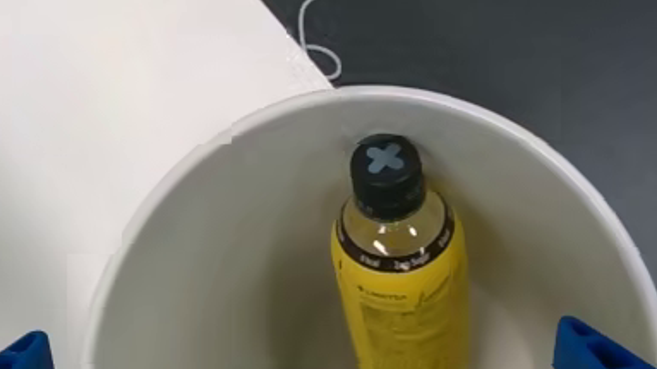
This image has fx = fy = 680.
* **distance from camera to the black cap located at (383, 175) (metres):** 0.276
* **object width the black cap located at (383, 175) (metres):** 0.029
